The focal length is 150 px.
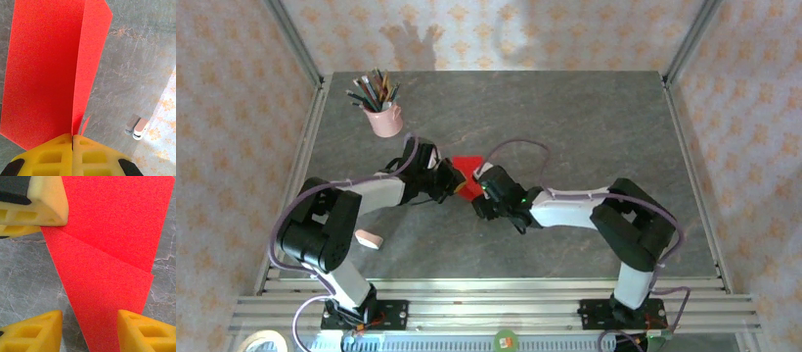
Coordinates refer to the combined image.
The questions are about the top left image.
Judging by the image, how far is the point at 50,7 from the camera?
3.25 inches

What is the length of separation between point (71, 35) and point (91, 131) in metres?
0.16

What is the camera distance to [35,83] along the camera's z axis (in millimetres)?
90

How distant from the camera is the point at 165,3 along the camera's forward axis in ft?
0.88

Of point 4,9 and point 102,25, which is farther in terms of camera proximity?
point 102,25

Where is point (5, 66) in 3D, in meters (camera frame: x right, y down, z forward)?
(-0.048, -0.013, 0.083)

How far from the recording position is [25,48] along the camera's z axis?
0.08 m

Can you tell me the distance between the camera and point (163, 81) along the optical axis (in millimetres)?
563

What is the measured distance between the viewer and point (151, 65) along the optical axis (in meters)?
0.34

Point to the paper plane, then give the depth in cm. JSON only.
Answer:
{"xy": [44, 71], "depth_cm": 9.1}

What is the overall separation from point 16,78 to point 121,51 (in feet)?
0.49

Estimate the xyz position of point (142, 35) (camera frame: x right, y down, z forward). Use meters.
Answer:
(0.082, -0.080, 0.236)

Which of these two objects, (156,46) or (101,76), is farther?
(156,46)

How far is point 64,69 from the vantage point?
0.10 m

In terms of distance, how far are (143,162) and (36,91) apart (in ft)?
2.37

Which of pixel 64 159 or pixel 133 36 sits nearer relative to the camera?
pixel 64 159

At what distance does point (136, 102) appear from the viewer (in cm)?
36.3

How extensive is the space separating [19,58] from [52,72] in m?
0.02
